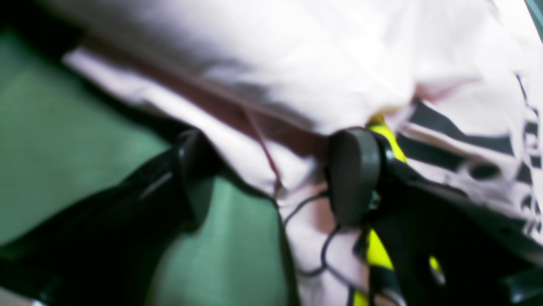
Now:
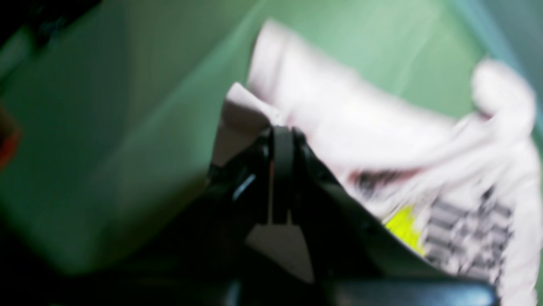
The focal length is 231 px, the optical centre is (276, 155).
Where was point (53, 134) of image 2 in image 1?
out of view
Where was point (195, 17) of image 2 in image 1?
out of view
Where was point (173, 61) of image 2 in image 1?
out of view
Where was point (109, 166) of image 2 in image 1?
out of view
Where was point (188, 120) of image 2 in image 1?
out of view
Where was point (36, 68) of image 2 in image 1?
out of view
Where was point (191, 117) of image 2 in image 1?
out of view
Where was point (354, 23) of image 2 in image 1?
out of view
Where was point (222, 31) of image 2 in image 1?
out of view
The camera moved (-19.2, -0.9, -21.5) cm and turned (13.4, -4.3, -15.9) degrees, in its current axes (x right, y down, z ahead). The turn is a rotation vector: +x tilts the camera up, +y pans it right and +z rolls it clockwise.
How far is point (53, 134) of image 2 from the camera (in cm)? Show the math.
Same point in image 1: out of view, so can't triangulate
Depth by eye ≈ 19.8 cm
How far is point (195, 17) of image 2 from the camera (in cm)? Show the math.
Same point in image 1: out of view, so can't triangulate
Depth by eye ≈ 27.1 cm
